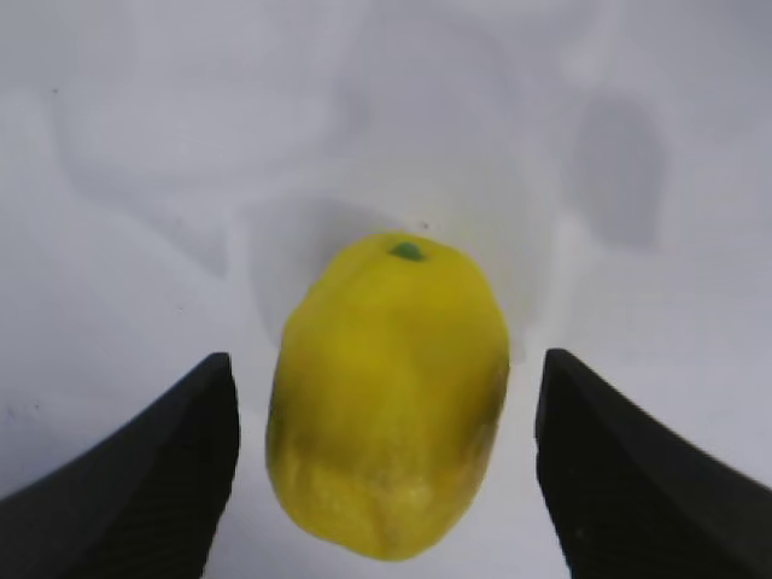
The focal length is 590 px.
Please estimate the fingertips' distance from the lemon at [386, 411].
1.7 centimeters away.

